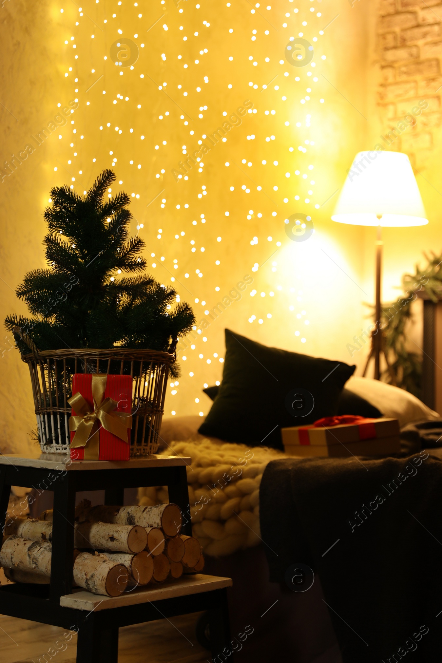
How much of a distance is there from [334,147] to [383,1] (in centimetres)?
105

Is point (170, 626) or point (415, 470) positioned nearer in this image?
point (415, 470)

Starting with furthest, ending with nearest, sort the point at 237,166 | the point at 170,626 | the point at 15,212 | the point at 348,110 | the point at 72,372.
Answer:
the point at 348,110 → the point at 237,166 → the point at 15,212 → the point at 170,626 → the point at 72,372

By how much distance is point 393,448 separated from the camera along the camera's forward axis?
2.17 metres

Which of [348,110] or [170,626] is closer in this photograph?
[170,626]

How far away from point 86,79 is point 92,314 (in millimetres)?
1615

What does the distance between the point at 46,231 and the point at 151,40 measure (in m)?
0.98

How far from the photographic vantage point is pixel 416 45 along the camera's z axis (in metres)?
4.29

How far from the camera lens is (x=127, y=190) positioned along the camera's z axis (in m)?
2.89

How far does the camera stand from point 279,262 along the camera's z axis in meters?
3.67

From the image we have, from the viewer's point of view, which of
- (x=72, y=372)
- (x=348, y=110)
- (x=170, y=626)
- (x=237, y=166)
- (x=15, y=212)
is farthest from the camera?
(x=348, y=110)

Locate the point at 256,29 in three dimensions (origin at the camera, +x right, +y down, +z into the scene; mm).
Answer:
(173, -1484, 3536)

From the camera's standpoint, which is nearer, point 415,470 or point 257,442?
point 415,470

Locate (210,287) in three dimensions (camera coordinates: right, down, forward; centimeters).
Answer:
(-5, -20, 320)

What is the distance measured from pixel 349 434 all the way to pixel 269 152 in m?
1.95

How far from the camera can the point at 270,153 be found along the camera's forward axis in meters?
3.61

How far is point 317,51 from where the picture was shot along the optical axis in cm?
403

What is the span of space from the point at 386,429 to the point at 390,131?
276 centimetres

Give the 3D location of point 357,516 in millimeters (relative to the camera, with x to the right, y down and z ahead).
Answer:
(297, 401, 1590)

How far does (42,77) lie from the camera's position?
2.62 m

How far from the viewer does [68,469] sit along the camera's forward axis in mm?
1359

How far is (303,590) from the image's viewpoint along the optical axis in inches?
66.5

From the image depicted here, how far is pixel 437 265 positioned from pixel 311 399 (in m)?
1.97
